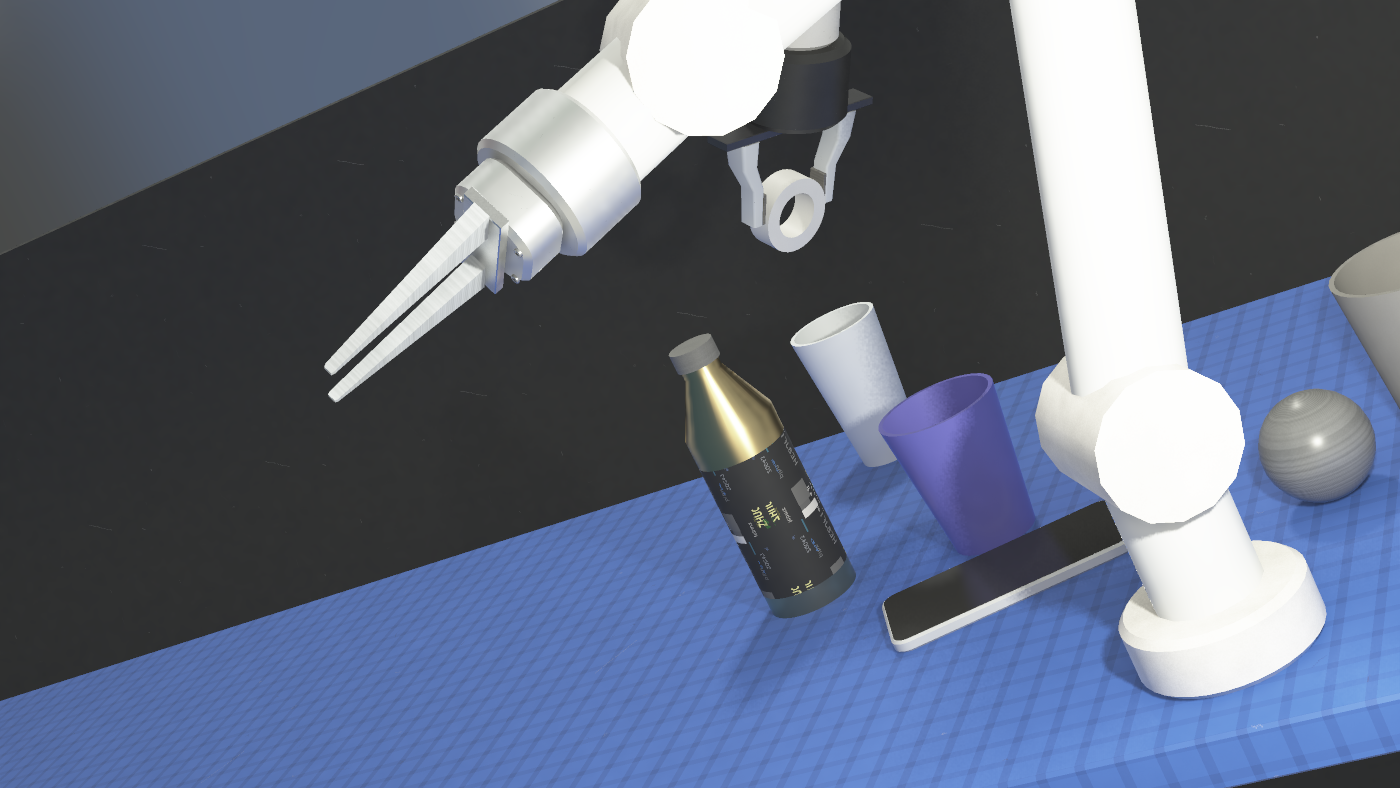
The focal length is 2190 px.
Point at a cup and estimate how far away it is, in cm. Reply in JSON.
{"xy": [962, 461], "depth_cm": 133.8}
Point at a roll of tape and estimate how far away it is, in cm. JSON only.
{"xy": [801, 214], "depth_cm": 149.6}
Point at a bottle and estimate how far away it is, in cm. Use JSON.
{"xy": [760, 485], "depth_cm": 138.3}
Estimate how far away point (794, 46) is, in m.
1.396
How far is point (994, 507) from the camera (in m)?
1.352
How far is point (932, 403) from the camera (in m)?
1.400
